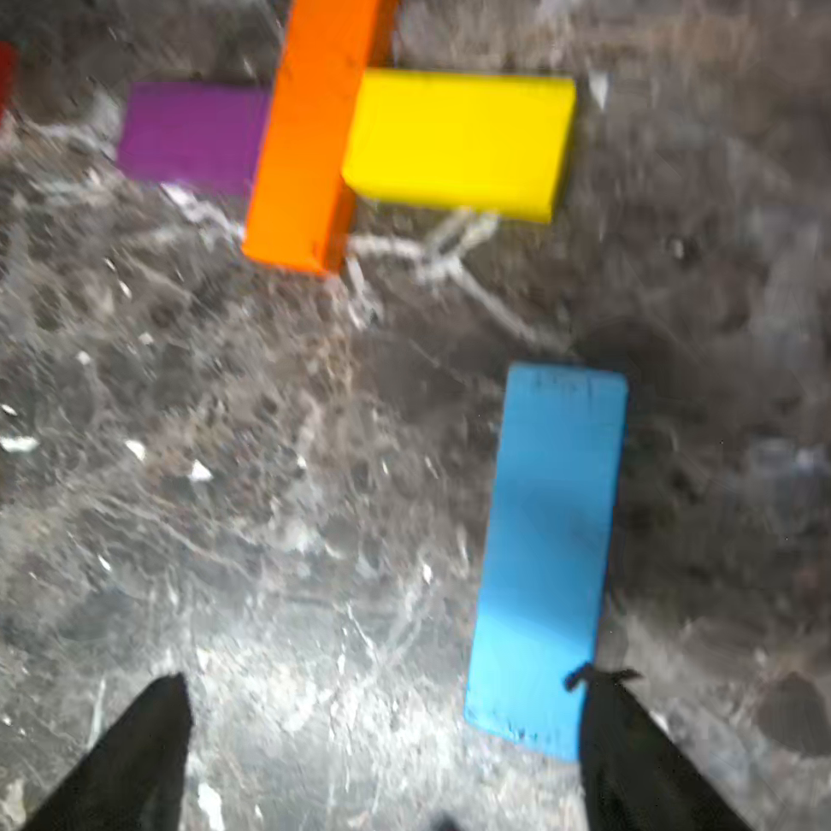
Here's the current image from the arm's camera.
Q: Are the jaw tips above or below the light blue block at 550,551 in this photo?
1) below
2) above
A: 1) below
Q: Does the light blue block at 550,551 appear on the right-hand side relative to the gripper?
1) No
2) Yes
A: 2) Yes
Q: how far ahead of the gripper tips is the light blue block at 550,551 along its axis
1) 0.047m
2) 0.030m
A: 1) 0.047m
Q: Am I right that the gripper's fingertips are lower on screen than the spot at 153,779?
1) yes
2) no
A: 2) no
